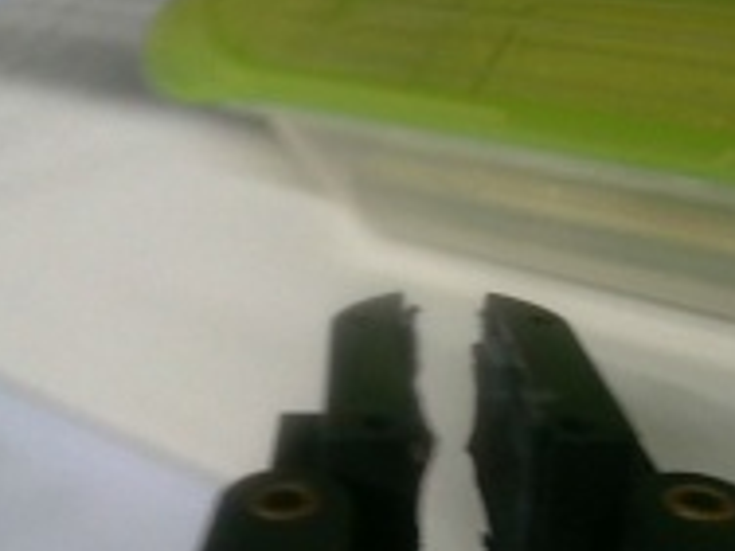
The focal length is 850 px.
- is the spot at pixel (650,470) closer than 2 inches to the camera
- No.
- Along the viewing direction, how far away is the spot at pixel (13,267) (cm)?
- 19.2 centimetres.
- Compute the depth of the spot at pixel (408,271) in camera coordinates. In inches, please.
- 6.4 inches.
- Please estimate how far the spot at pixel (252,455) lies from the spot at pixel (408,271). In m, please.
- 0.045 metres.
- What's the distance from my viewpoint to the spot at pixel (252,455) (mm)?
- 148 millimetres.
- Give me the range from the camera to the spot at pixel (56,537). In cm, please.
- 16.5 centimetres.
